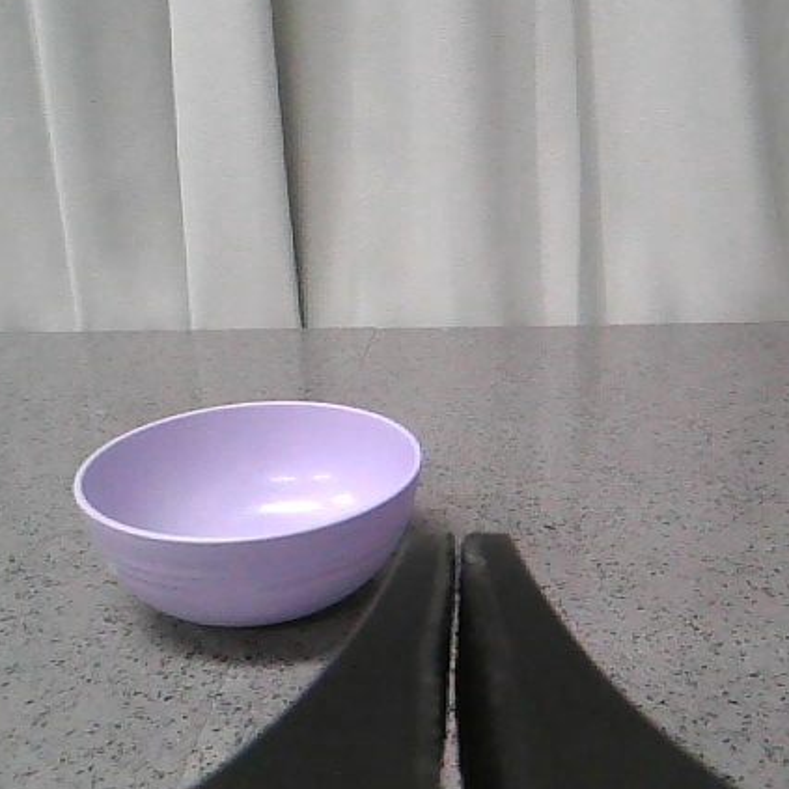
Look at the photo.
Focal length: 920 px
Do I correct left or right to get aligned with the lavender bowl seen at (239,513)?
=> Left.
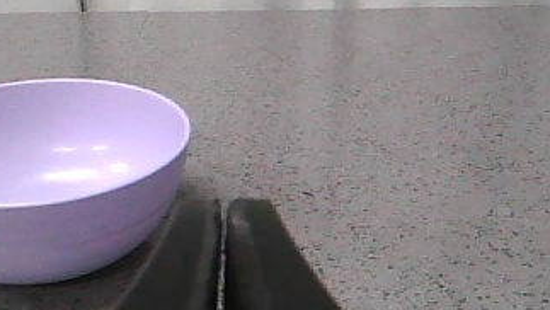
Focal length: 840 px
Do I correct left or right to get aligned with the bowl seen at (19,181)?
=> Left.
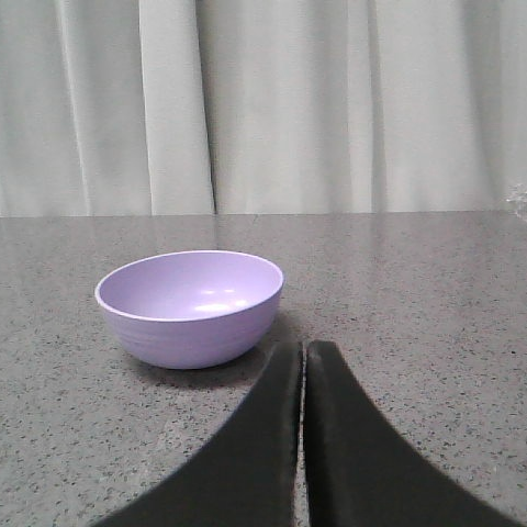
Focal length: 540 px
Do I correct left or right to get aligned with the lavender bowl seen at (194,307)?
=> Left.
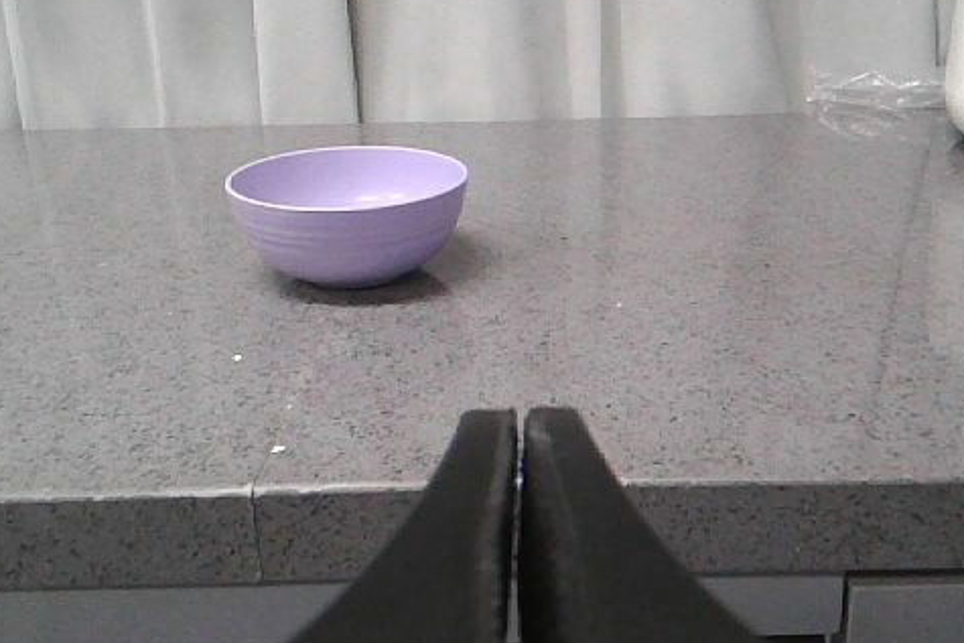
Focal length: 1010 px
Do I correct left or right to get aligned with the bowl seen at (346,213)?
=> Left.
